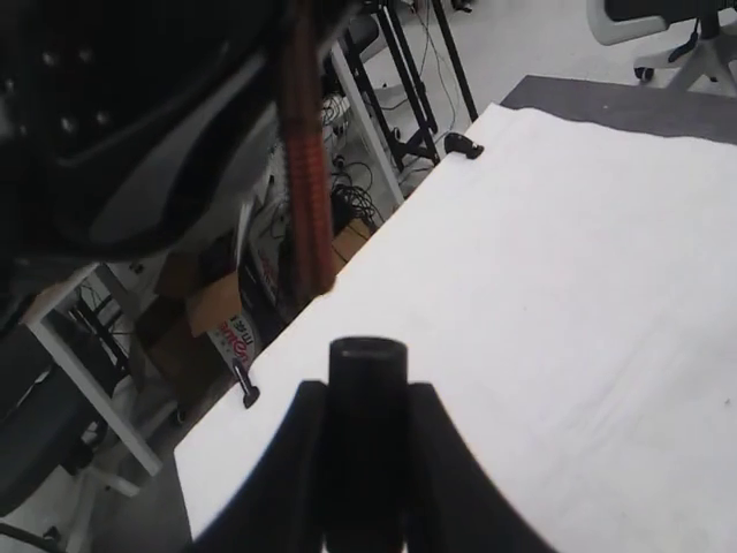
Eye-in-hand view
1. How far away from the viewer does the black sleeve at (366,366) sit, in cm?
10.3
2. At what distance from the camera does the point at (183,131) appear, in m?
0.119
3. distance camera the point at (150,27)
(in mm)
109
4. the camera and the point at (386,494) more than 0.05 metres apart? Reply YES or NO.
YES
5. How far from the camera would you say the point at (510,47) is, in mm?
2666
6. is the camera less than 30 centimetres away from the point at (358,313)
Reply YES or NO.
NO
